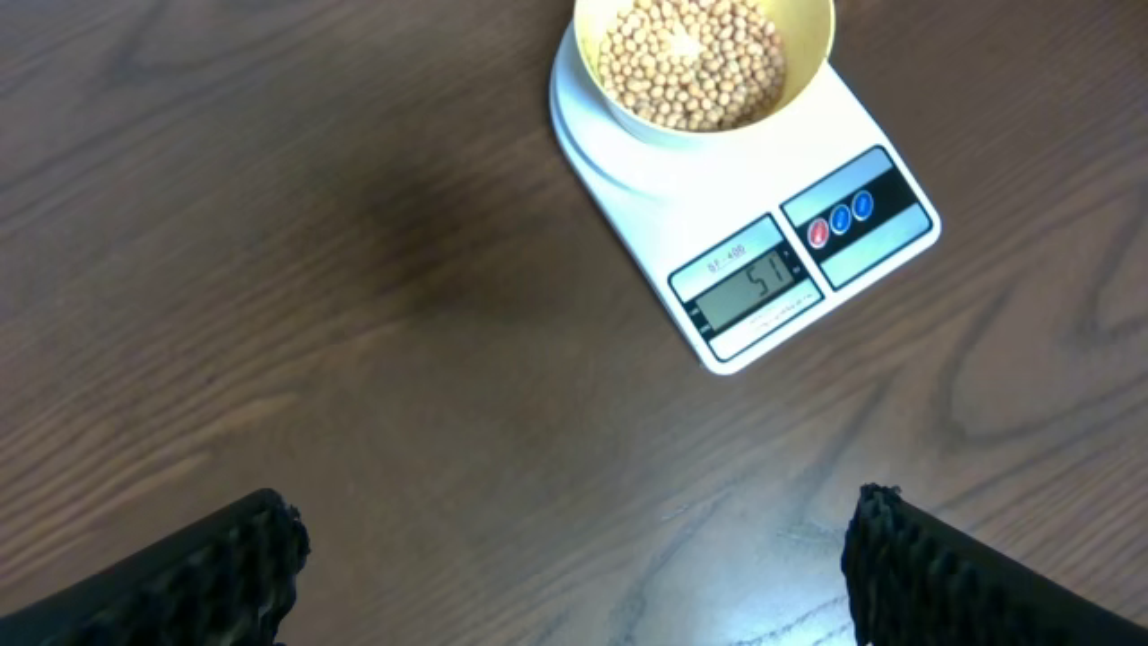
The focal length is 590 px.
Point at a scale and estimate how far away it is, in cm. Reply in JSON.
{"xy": [804, 248], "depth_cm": 31.2}
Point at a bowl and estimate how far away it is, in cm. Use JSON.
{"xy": [705, 69], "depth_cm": 30.0}
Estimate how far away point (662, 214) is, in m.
0.314
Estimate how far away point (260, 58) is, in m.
0.369
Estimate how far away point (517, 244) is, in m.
0.339
